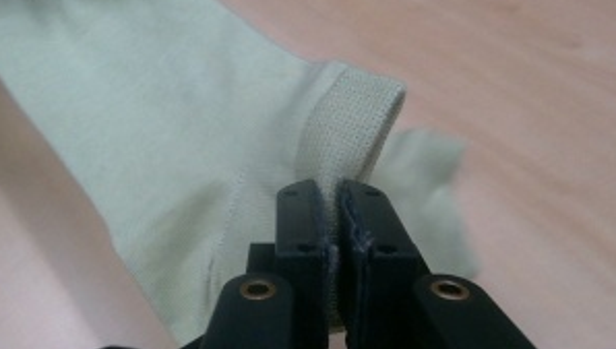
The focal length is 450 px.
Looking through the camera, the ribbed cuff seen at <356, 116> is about 12 centimetres away.
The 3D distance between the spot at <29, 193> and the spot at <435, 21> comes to 24 centimetres.
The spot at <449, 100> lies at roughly 25 centimetres from the camera.
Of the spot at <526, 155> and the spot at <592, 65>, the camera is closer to the spot at <526, 155>.
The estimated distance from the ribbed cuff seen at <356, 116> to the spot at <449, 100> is 15 centimetres.
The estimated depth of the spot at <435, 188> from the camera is 22 centimetres.
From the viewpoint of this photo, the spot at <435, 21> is 28 centimetres away.
